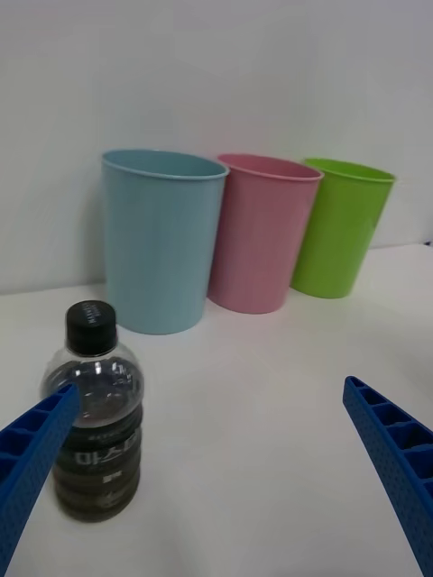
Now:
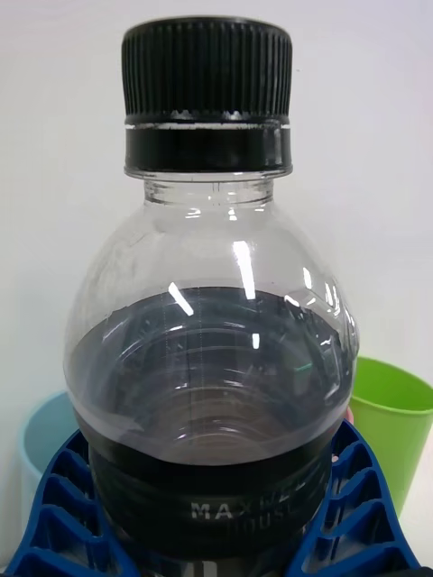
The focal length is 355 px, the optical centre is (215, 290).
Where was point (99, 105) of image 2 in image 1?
out of view
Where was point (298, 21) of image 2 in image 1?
out of view
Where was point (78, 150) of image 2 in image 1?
out of view
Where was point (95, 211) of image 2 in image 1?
out of view
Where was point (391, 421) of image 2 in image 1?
[355, 186]
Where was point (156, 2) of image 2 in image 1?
out of view
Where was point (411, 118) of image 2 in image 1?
out of view
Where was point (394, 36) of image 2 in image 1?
out of view
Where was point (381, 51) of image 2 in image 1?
out of view
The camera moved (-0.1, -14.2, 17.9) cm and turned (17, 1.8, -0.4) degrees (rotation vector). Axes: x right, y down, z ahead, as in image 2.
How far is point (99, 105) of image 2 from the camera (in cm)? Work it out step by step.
Match in image 1: out of view, so can't triangulate
Depth by eye: about 31.4 cm
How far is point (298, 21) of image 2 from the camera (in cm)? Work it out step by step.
Match in image 1: out of view, so can't triangulate
Depth by eye: about 39.6 cm
